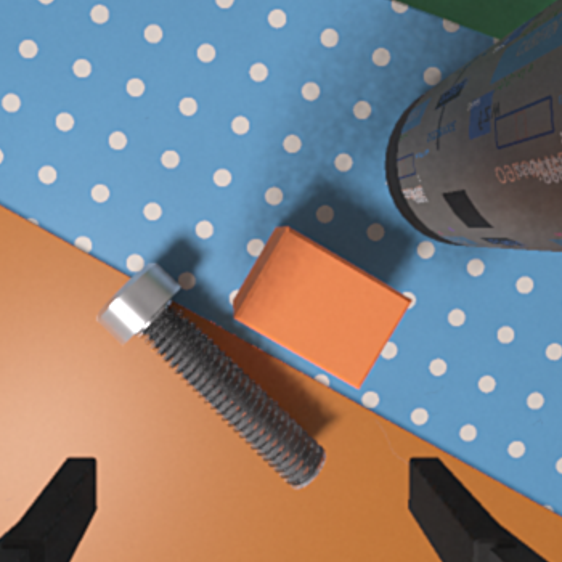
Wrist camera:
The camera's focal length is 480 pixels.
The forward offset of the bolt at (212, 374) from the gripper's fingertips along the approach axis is 7.2cm.
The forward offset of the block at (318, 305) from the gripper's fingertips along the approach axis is 5.4cm.
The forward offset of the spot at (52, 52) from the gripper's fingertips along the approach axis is 9.4cm.
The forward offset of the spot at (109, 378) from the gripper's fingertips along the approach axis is 9.5cm.
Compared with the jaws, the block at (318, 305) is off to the right.
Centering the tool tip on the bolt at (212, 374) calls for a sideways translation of 1.2cm left.
